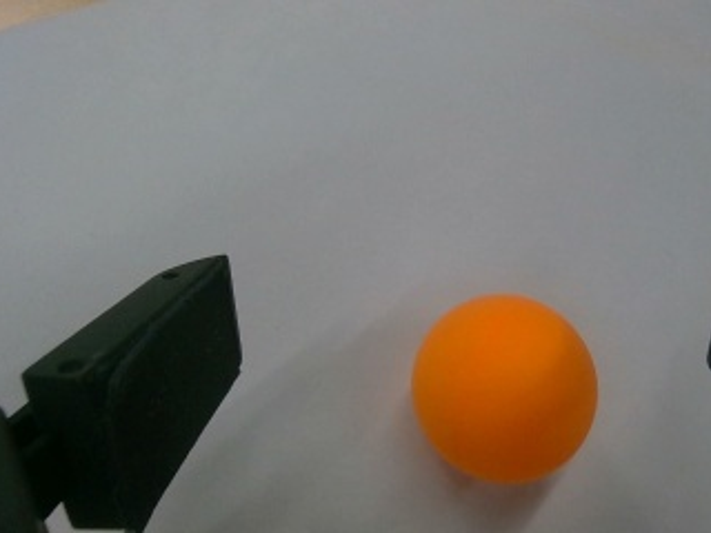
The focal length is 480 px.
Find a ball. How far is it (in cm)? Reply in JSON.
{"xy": [503, 387], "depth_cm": 9.4}
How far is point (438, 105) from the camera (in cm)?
19.1
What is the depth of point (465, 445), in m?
0.097
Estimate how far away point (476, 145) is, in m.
0.181
